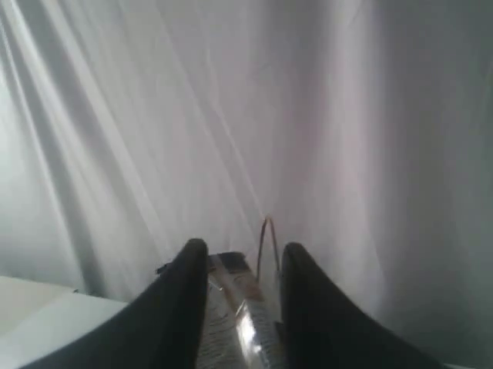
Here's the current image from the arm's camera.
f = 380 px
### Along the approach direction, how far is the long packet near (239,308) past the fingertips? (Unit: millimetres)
155 millimetres

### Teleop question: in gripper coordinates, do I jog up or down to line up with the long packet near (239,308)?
down

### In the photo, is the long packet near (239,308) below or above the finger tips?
below

